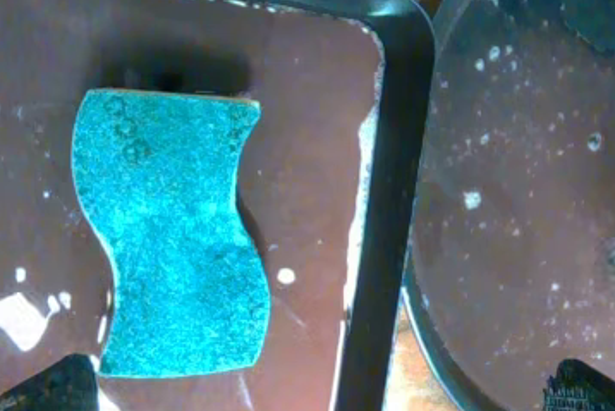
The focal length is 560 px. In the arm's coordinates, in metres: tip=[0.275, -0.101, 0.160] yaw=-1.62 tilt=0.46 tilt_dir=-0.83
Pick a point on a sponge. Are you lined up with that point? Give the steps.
Sponge: at (169, 231)
Where the gripper would land: (206, 228)
Error right in the picture: about -0.015 m
Error up in the picture: about 0.000 m
Picture right, in the arm's axes = (cos(yaw), sin(yaw)) = (cos(-1.62), sin(-1.62)) = (-0.049, -0.999)
Picture up, in the arm's axes = (-sin(yaw), cos(yaw)) = (0.999, -0.049)
Move = error right * picture right + error up * picture up = -0.015 * (-0.049, -0.999) + 0.000 * (0.999, -0.049) = (0.001, 0.015) m
Goal = tip + move = (0.275, -0.101) + (0.001, 0.015) = (0.276, -0.086) m
Length of the move = sqrt(0.001^2 + 0.015^2) = 0.015 m
Lined up (within 0.02 m)? 0.015 < 0.02, so yes
